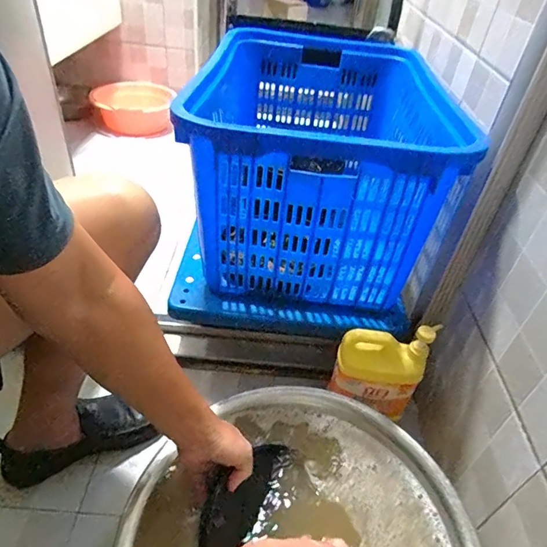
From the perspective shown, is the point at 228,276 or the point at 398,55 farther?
the point at 398,55

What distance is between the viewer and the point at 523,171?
0.591 metres

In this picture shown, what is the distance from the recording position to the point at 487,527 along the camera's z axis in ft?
1.954

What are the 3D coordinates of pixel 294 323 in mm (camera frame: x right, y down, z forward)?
(39, 95, 807)

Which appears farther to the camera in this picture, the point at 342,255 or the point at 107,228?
the point at 342,255

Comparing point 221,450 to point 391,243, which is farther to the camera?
point 391,243

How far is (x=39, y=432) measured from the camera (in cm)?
68.3

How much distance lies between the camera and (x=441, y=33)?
0.983 metres

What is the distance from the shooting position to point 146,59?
1874 mm

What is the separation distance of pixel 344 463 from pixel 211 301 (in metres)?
0.365

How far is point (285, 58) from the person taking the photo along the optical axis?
3.635 feet

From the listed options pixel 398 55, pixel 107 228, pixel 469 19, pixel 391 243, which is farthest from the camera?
pixel 398 55

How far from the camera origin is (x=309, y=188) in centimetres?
63.7

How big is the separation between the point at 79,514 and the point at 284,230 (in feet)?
1.811

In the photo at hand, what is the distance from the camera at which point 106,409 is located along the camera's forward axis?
2.409 ft

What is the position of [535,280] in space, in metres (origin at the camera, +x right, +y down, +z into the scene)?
(0.348, 0.010, 0.564)

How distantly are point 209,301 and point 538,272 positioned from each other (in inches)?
21.10

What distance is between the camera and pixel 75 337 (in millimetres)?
415

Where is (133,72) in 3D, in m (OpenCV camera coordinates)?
(-0.647, -0.931, 1.965)

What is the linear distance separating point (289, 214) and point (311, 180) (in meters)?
0.067

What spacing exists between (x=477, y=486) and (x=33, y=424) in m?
0.691

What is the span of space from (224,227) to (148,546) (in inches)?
18.09

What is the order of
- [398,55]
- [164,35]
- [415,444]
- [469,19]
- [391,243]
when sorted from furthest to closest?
1. [164,35]
2. [398,55]
3. [469,19]
4. [391,243]
5. [415,444]
